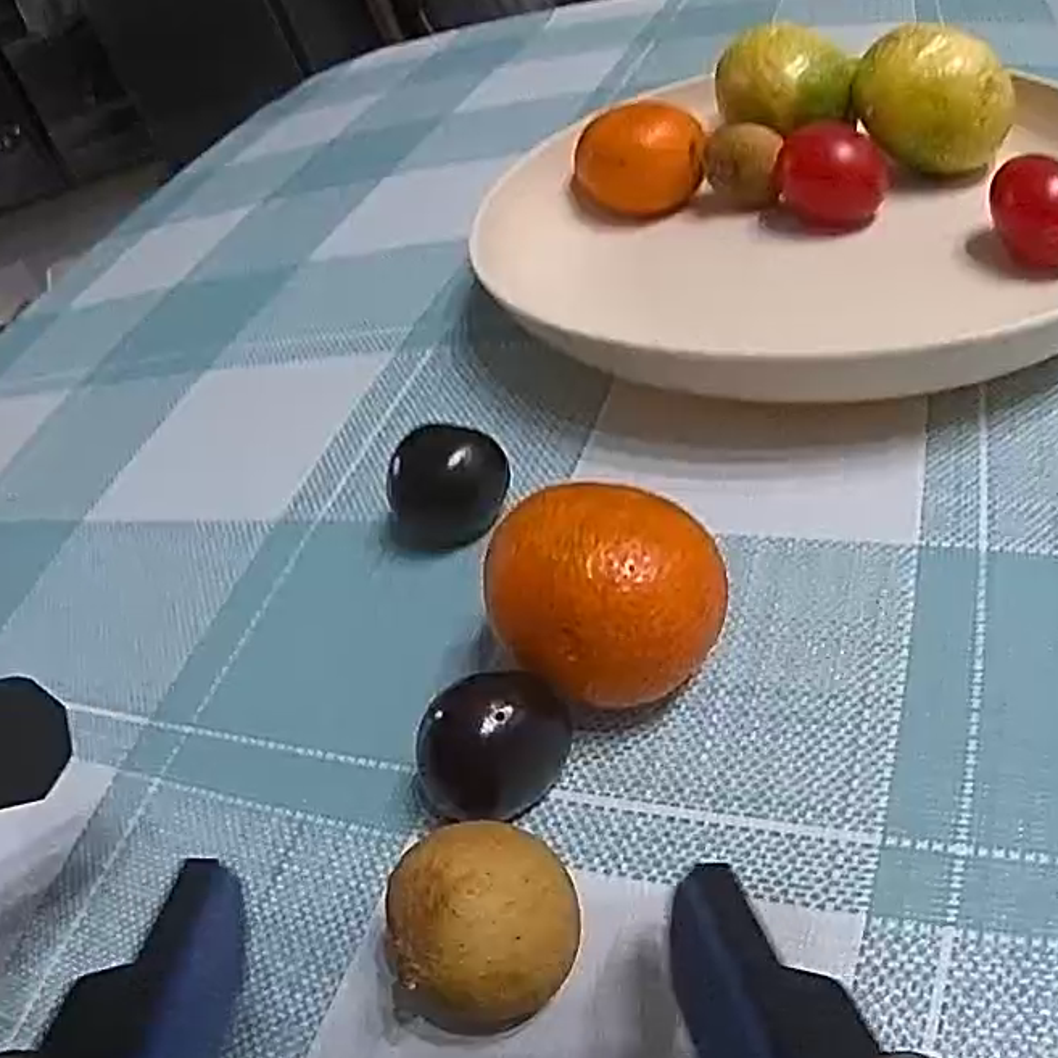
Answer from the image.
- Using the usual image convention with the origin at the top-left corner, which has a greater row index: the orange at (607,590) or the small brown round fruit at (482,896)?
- the small brown round fruit
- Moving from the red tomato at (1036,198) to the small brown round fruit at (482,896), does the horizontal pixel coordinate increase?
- no
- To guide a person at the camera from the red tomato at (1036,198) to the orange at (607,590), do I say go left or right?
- left
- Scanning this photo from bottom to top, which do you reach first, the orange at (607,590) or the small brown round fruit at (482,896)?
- the small brown round fruit
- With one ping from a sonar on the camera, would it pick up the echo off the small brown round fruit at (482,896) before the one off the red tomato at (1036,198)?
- yes
